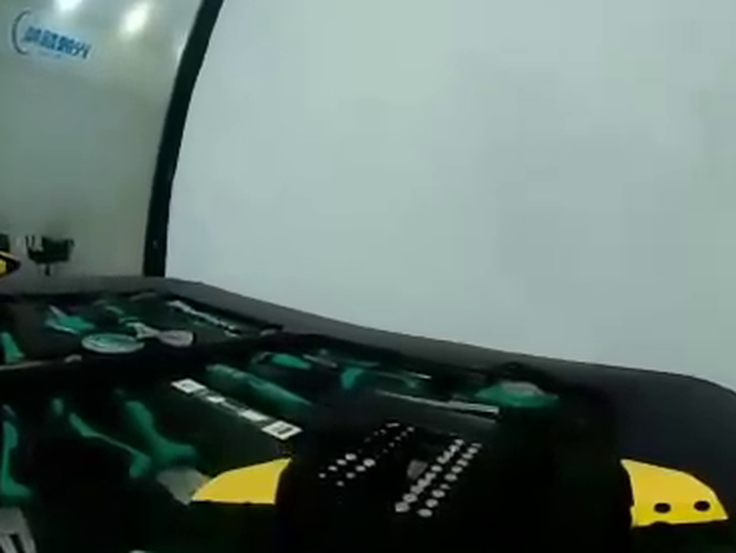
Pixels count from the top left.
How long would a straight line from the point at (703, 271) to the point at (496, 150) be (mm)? about 345 millimetres
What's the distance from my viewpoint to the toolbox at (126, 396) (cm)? about 21.2 centimetres
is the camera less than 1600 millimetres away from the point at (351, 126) yes
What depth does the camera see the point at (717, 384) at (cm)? about 38.5 centimetres
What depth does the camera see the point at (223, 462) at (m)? about 0.165 metres
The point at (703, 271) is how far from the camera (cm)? about 42.1 centimetres
